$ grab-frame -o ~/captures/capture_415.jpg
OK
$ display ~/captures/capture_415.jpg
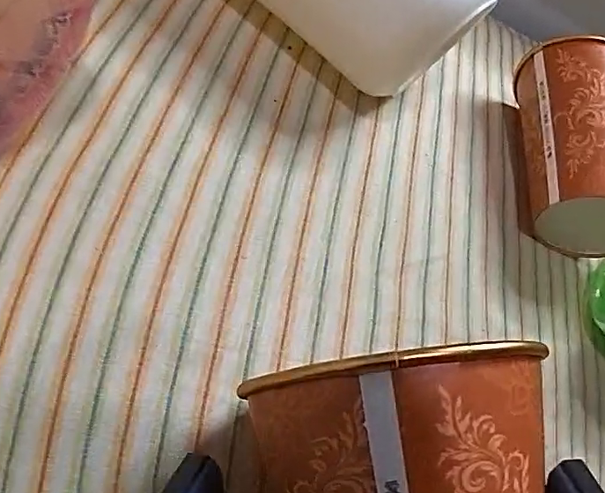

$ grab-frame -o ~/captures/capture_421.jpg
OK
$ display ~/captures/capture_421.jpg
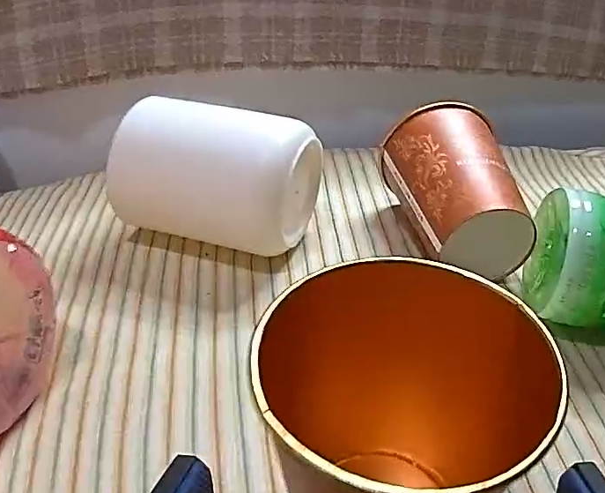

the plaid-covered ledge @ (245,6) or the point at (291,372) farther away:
The plaid-covered ledge @ (245,6).
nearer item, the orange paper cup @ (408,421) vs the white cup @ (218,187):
The orange paper cup.
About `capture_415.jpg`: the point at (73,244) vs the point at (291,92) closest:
The point at (73,244).
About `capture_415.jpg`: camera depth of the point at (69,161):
149 millimeters.
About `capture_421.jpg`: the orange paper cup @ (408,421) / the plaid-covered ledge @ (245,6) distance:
289 millimeters.
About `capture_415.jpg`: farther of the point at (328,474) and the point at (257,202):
The point at (257,202).
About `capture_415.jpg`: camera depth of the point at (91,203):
146 millimeters.
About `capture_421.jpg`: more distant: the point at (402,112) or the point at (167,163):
The point at (402,112).
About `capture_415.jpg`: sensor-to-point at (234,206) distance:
166 millimeters.
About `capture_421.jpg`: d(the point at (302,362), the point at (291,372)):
5 millimeters.
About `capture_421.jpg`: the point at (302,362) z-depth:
138 millimeters.
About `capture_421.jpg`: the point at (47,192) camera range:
349 millimeters.
